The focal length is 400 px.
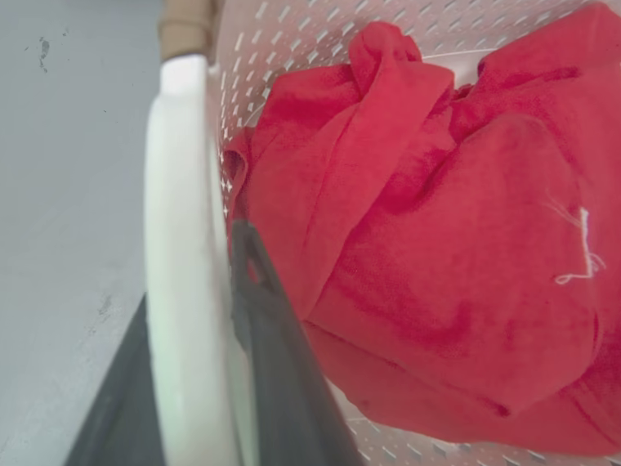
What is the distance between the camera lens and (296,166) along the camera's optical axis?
176 mm

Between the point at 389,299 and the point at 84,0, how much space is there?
1.551 feet

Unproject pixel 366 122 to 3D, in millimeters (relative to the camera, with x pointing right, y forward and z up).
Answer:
(23, 177, 48)

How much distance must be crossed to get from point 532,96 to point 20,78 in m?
0.48

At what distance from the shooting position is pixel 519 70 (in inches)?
8.85

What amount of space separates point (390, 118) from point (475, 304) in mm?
87

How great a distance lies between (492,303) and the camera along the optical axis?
0.19 meters

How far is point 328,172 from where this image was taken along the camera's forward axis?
176mm

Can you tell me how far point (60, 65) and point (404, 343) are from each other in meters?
0.45

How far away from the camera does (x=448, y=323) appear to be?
0.19 m

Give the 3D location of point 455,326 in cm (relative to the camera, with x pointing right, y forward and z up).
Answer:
(5.9, 18.6, -3.9)

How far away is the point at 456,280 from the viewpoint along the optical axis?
18.8 cm

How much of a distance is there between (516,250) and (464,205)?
2.7 cm

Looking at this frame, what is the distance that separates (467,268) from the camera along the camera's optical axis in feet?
0.62

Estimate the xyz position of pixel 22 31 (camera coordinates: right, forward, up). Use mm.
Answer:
(-329, 391, 234)

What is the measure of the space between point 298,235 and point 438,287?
0.06 meters

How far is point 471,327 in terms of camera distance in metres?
0.19

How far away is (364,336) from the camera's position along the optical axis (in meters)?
0.19
